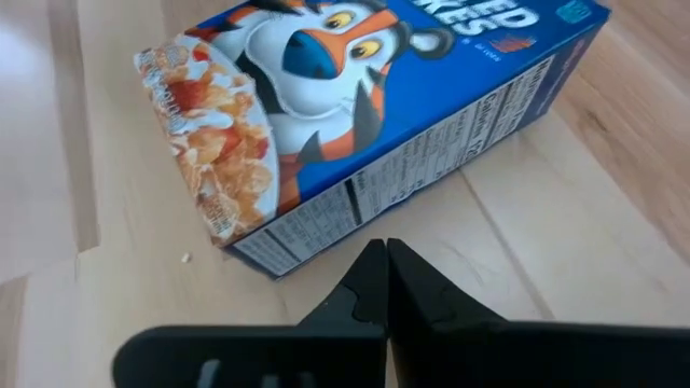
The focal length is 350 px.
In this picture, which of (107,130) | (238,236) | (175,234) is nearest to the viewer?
(238,236)

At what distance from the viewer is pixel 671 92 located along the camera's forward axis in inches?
5.04

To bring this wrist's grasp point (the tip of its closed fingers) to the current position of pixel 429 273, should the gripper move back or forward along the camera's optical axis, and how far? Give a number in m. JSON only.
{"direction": "back", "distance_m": 0.029}

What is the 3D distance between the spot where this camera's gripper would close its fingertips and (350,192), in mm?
28

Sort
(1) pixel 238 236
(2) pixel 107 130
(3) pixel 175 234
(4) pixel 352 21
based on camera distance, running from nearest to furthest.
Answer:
(1) pixel 238 236, (4) pixel 352 21, (3) pixel 175 234, (2) pixel 107 130

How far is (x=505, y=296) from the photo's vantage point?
0.346 feet

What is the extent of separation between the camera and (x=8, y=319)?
0.12 metres

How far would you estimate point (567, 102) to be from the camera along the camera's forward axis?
0.13 meters

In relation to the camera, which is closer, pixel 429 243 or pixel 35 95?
pixel 429 243

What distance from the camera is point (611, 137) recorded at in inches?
4.86

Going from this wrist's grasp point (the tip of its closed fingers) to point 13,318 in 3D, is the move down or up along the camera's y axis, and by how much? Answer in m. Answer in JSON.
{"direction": "down", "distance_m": 0.024}

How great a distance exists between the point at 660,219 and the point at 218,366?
0.444ft

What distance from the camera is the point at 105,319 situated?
11.6 cm

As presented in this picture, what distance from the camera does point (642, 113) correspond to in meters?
0.13

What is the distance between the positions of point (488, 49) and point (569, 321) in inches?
3.26

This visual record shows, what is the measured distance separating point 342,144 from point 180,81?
0.05m

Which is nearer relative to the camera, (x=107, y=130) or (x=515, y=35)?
(x=515, y=35)

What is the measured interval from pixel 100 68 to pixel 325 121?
0.15m

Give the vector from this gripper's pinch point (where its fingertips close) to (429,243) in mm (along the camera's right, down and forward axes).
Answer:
(16, -3, 6)

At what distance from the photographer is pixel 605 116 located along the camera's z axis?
0.13m

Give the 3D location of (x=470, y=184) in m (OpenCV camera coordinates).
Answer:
(0.042, -0.004, 0.122)

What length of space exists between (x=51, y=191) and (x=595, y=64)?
22.6 centimetres

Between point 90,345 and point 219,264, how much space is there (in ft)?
0.16

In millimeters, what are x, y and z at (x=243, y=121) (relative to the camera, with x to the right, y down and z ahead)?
(-28, -20, 91)

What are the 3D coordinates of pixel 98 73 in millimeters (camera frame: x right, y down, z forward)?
(-121, -59, 166)

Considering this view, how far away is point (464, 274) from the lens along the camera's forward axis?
0.360 ft

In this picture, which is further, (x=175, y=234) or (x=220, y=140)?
(x=175, y=234)
